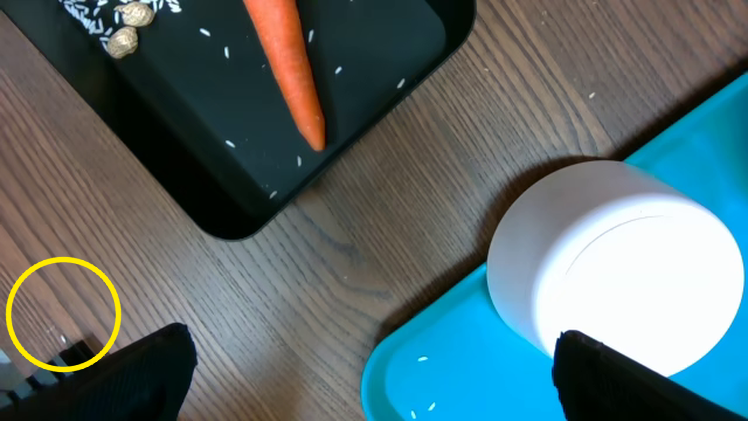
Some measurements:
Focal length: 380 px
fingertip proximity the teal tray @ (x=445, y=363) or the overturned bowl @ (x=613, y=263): The overturned bowl.
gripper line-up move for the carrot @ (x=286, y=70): 4.8 cm to the left, 5.0 cm up.
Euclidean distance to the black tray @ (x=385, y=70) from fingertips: 17.3 cm.
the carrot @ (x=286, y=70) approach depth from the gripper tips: 15.1 cm.
